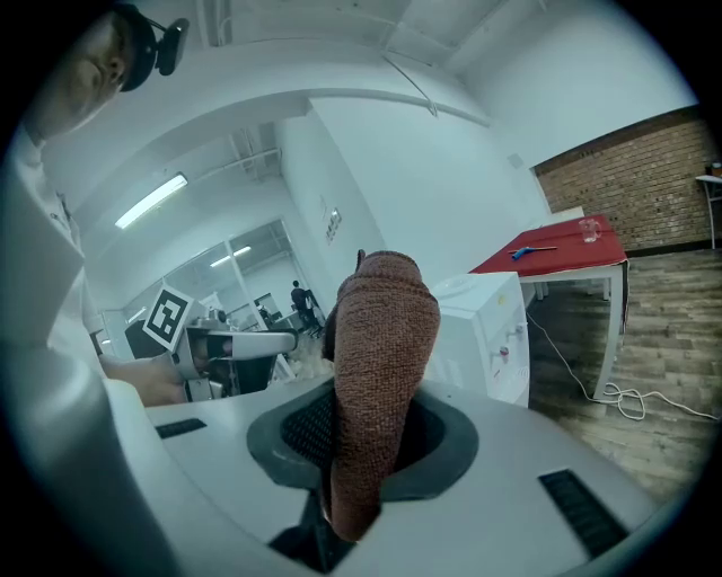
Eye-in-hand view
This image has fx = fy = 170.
* **the surface at <377, 295> observed depth:** 0.08 metres
* **brown cloth visible:** Yes
* **3D dist the surface at <248, 311> to the surface at <348, 233>:** 2.08 metres
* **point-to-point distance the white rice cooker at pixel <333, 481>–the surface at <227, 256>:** Not visible
